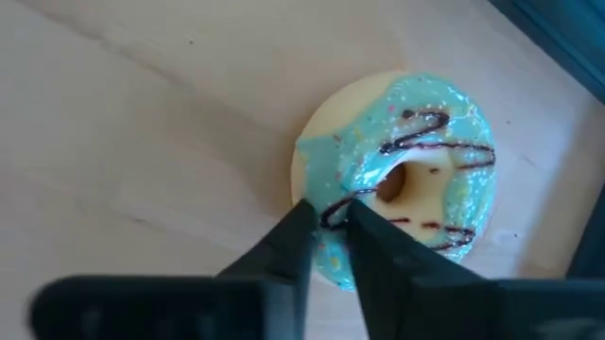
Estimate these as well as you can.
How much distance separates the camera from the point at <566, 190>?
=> 16.7 centimeters
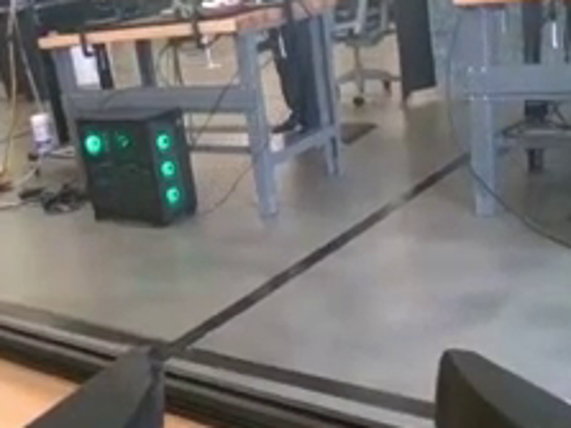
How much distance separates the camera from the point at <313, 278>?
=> 300.7 centimeters
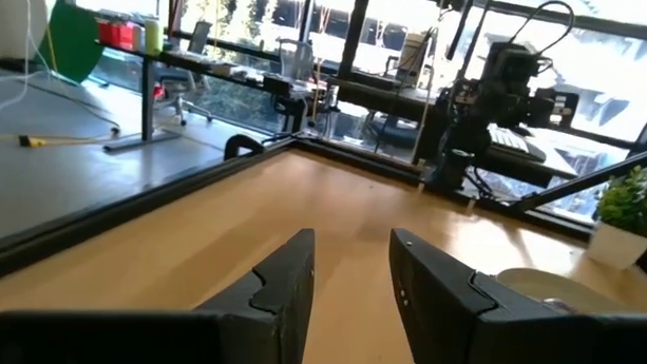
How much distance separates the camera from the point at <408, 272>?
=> 8.7 centimeters
